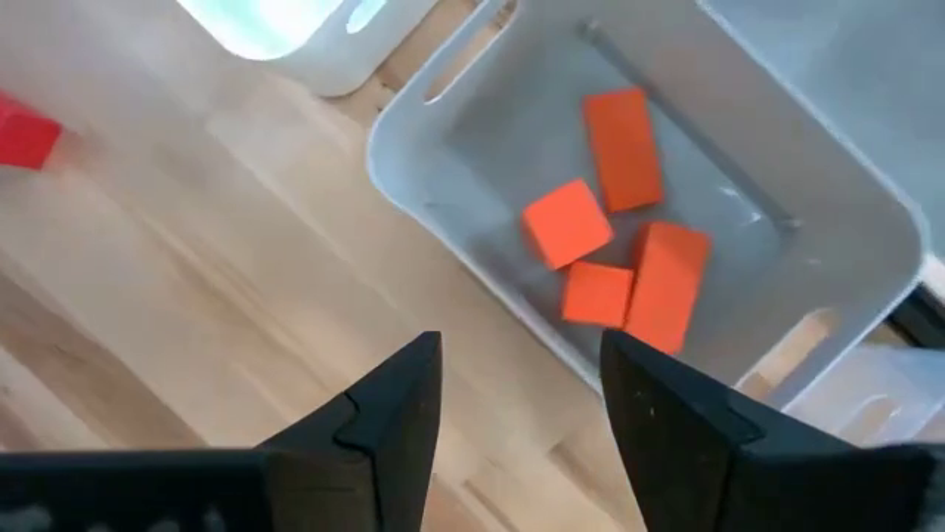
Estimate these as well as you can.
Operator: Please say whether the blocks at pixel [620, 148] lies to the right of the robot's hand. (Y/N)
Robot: Y
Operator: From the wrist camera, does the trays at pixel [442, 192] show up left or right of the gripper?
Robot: left
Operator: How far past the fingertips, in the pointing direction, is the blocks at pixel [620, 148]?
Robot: approximately 15.7 centimetres
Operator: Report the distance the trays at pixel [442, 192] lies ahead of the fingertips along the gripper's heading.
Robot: approximately 16.6 centimetres
